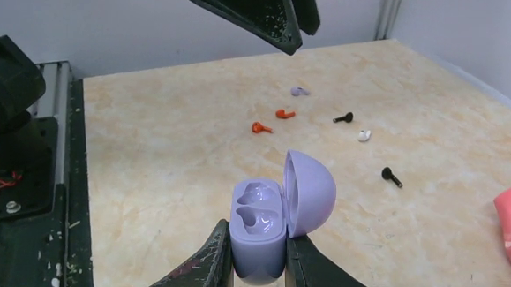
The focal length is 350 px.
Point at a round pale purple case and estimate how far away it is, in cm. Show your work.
Position in the image: (267, 212)
Edges: (234, 259), (316, 160)
Apparent span = sqrt((316 - 234)^2 + (259 - 160)^2) = 129 px
Physical span ≈ 4.7 cm
Distance from the camera = focal length * physical span / apparent span = 350 * 4.7 / 129 = 12.8 cm
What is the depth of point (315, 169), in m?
0.12
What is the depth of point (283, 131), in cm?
53.2
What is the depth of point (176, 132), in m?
0.52
